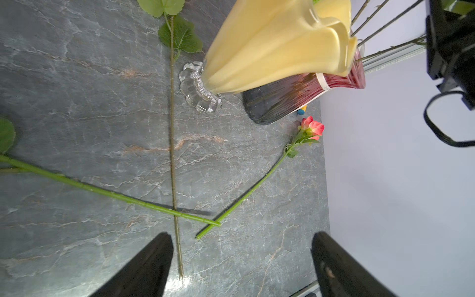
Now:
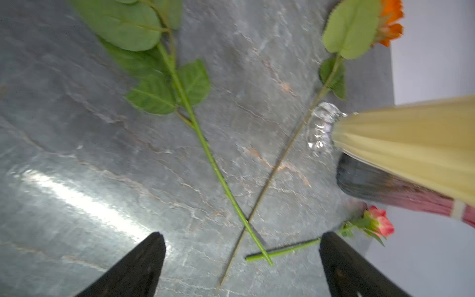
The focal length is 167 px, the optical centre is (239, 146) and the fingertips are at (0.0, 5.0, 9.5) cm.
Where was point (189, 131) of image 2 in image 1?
[26, 176]
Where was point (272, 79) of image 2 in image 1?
[106, 74]
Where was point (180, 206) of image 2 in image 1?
[74, 246]
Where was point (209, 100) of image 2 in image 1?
[31, 134]
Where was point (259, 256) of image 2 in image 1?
[210, 226]
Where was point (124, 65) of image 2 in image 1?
out of view
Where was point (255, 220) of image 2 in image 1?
[184, 202]
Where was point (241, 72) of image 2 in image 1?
[54, 87]
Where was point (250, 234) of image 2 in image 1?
[184, 216]
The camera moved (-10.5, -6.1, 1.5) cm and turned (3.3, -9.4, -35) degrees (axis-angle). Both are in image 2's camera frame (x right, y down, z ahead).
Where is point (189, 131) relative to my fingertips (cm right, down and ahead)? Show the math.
Match in image 1: (26, 176)
Lens distortion: small
With the camera's turn undone = (26, 176) rotated by (-3.3, 9.4, 35) degrees = (101, 80)
Parallax in x = 101 − 189 = -88 px
Pixels from centre = 101 − 239 = -138 px
Depth = (focal length × move right − pixels from centre × move ahead) / parallax = (167 × (-10.5) − (-138) × 1.5) / (-88) = (-1753.5 − (-207)) / (-88) = -1546.5 / (-88) = 17.6 cm
Right of the camera ≈ -5.2 cm
Down from the camera ≈ -1.4 cm
From the fingertips = (right, down, depth) − fingertips = (-5.2, -1.4, 17.6) − (0.0, 5.0, 9.5) = (-5.2, -6.4, 8.1) cm
Between the fingers? no
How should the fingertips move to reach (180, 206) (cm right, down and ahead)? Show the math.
Match in image 1: (74, 246)
Lens distortion: small
With the camera's turn undone = (74, 246) rotated by (-3.3, 9.4, 35) degrees = (93, 151)
Parallax in x = 93 − 180 = -87 px
Pixels from centre = 93 − 239 = -146 px
Depth = (focal length × move right − pixels from centre × move ahead) / parallax = (167 × (-10.5) − (-146) × 1.5) / (-87) = (-1753.5 − (-219)) / (-87) = -1534.5 / (-87) = 17.6 cm
Right of the camera ≈ -6.2 cm
Down from the camera ≈ 6.0 cm
From the fingertips = (right, down, depth) − fingertips = (-6.2, 6.0, 17.6) − (0.0, 5.0, 9.5) = (-6.2, 1.0, 8.1) cm
Between the fingers? no
